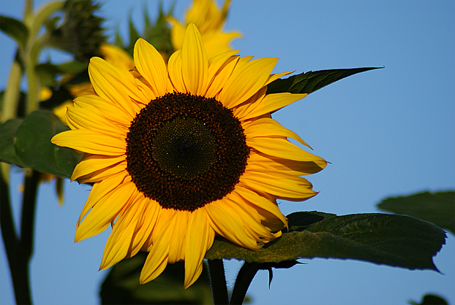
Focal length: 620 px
What's the camera depth reading for the flower disk florets in millimeters? Don't use digits.

three hundred ninety millimetres

The sunflower bloom @ <184, 156> width in millimeters? Don't use digits.

one hundred fifty-four millimetres

check: width of the flower disk florets < 100 millimetres?

yes

depth of the sunflower bloom @ <184, 156>
[millimeters] Don't use digits.

three hundred ninety-one millimetres

